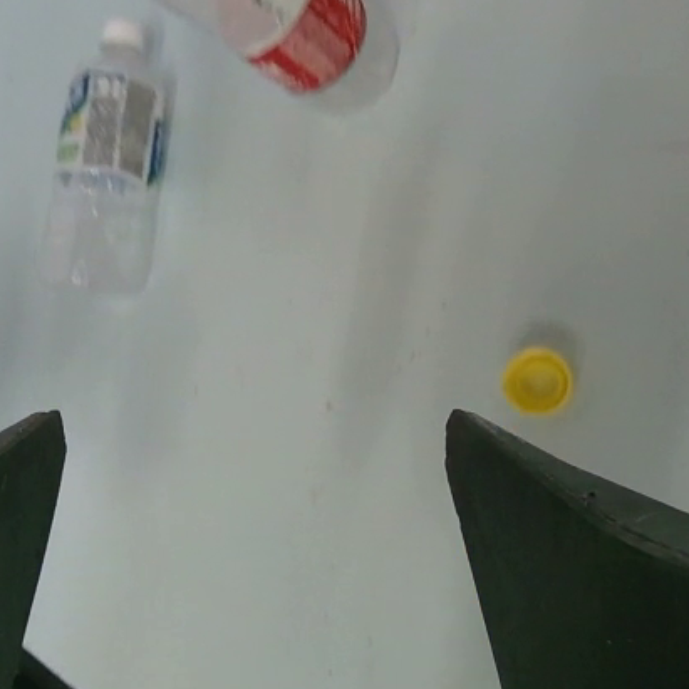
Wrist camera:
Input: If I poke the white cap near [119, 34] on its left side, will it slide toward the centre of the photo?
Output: yes
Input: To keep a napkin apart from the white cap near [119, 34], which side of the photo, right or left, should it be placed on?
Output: right
